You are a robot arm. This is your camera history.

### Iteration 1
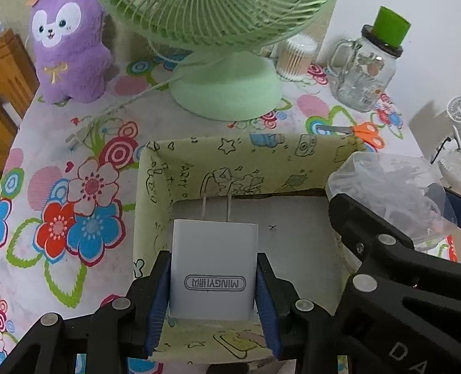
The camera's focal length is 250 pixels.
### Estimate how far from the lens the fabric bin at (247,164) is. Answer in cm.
~20.4 cm

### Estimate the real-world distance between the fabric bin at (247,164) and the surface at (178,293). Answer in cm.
~13.1 cm

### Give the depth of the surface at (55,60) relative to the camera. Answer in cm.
~24.4 cm

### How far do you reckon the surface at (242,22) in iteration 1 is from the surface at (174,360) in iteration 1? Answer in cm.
~24.6 cm

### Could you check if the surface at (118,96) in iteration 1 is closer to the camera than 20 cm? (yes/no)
no


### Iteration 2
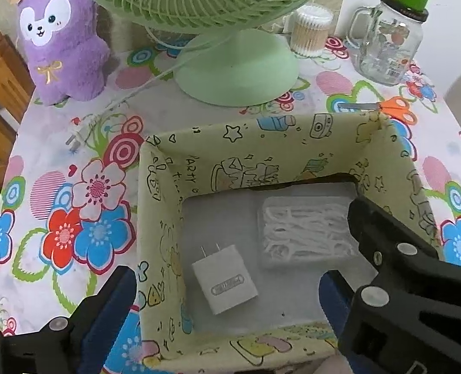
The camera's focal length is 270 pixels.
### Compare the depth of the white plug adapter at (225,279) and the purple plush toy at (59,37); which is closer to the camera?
the white plug adapter

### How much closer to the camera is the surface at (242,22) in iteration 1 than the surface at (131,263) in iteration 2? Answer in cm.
6.8 cm

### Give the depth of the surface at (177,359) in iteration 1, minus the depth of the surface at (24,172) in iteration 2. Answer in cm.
-17.9 cm


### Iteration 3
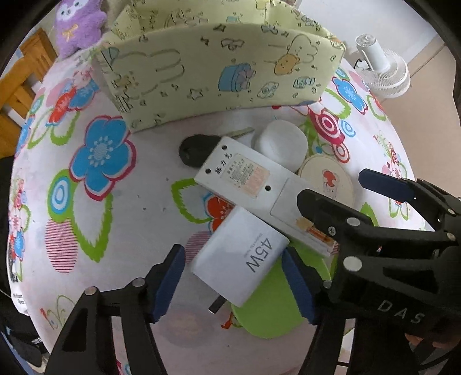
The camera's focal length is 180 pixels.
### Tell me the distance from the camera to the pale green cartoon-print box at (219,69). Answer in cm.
~10.1 cm

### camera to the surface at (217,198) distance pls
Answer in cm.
~14.5 cm

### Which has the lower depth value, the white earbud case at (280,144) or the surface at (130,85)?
the surface at (130,85)

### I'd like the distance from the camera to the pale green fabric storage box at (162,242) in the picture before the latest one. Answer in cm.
~16.9 cm

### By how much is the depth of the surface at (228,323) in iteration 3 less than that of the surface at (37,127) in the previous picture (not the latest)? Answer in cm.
19.9 cm


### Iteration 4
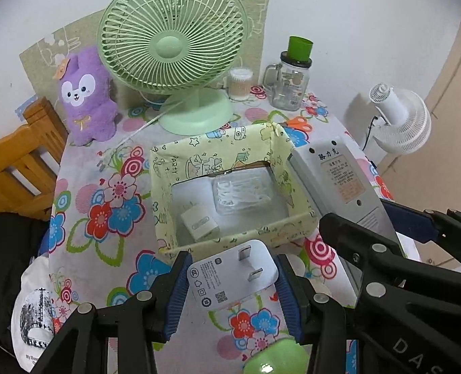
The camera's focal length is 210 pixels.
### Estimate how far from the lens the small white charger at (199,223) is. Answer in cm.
~28.1 cm

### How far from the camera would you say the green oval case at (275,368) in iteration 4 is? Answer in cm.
~19.5 cm


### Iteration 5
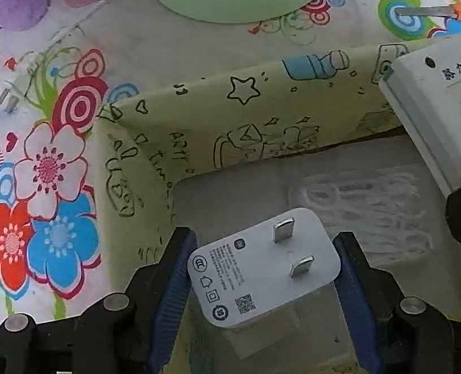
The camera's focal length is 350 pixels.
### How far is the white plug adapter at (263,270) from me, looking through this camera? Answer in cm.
~10.7 cm

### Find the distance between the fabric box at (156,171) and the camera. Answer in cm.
~17.4 cm

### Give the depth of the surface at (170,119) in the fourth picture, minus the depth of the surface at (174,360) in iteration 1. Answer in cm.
31.6 cm

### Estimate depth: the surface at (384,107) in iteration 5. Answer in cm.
~16.6 cm

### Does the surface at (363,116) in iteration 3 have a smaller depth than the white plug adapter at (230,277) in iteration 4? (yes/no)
no

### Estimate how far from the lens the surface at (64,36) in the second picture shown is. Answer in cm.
~25.6 cm

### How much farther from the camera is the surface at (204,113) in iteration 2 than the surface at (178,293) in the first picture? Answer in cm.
22.3 cm

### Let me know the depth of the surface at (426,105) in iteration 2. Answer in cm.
~33.3 cm

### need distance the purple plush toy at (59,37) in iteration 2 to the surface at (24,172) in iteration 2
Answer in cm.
~18.9 cm

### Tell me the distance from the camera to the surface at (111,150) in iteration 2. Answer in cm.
~29.9 cm

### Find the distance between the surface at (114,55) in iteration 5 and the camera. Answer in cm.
~25.8 cm

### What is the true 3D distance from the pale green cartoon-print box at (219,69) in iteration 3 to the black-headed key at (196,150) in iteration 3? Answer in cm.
~7.1 cm

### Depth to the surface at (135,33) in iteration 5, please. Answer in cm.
~26.2 cm

